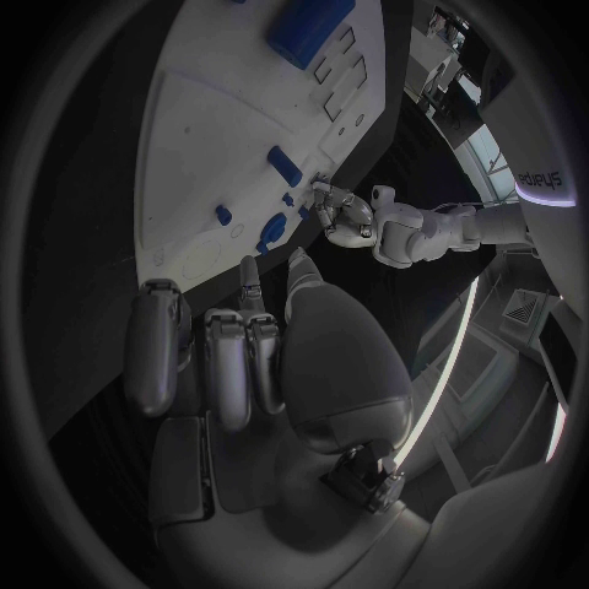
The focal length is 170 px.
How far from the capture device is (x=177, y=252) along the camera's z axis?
6.11 inches

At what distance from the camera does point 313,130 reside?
0.584 ft

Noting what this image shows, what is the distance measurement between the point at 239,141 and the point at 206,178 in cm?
3.6

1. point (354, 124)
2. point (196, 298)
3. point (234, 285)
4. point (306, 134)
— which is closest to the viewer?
point (306, 134)

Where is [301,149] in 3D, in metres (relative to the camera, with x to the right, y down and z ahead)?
(0.014, -0.161, 0.194)

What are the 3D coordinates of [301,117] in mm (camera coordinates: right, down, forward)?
(12, -161, 145)

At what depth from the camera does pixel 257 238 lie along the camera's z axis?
0.307 m

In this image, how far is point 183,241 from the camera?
15.3cm

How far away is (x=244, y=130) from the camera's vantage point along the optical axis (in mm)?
103

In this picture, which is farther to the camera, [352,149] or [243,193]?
[352,149]

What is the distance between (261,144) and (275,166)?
0.93 inches

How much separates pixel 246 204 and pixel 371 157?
544mm

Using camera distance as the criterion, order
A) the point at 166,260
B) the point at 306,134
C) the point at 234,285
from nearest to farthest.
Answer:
the point at 166,260, the point at 306,134, the point at 234,285

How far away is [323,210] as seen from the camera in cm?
31.5

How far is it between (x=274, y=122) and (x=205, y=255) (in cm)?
16.0

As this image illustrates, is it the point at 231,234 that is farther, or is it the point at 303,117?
the point at 231,234

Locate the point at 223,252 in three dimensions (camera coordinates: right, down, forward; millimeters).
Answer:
(-105, -53, 243)

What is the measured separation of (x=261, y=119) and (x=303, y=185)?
0.564ft

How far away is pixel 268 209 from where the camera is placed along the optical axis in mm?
254

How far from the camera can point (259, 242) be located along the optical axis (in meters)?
0.323

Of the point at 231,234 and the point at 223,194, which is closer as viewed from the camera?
the point at 223,194

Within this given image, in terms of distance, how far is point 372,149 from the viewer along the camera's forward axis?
0.413 metres

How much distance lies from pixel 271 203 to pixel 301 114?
0.399 ft
